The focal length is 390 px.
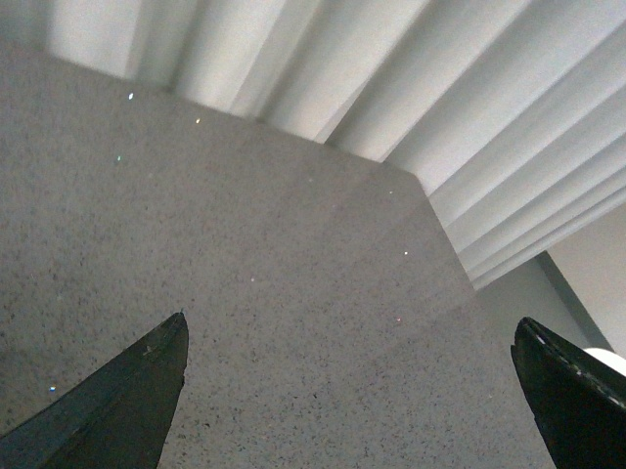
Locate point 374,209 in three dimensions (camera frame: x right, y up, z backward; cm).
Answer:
(9.7, 4.8, -62.7)

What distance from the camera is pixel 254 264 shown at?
1.383ft

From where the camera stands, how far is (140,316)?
1.049ft

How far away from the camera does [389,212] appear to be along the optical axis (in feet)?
2.126

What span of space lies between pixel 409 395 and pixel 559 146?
1.885 feet

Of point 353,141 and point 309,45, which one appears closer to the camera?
point 309,45

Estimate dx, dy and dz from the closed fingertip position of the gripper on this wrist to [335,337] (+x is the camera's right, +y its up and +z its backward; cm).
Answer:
(1.5, -8.4, -32.3)

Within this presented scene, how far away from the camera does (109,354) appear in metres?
0.290

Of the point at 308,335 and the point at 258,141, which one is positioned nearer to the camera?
the point at 308,335

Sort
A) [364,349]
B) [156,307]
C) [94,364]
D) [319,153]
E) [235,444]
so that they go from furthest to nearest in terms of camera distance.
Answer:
[319,153], [364,349], [156,307], [235,444], [94,364]

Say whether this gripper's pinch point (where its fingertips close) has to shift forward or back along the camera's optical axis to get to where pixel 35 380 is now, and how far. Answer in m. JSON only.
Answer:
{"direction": "forward", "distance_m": 0.156}

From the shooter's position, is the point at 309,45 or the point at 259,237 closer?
the point at 259,237

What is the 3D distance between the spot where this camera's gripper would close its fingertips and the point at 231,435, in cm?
25.5

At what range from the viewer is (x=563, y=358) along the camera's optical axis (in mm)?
80

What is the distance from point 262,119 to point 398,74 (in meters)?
0.223

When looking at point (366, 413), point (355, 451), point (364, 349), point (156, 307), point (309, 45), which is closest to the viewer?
point (156, 307)

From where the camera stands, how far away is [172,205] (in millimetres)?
406

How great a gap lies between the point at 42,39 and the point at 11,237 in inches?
10.91

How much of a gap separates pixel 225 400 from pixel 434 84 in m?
0.543

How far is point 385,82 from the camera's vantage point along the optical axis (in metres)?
0.612

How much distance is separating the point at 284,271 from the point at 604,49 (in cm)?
58.6

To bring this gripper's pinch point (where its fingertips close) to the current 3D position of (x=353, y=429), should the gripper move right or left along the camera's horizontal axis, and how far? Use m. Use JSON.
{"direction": "right", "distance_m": 0.030}

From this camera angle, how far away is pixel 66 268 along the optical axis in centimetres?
30.9

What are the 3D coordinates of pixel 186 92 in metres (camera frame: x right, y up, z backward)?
(-0.177, 0.204, -0.538)

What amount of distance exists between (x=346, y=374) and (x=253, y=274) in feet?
0.469

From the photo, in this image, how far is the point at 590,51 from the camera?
22.91 inches

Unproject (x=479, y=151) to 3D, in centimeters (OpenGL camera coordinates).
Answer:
(31.3, 16.5, -73.1)
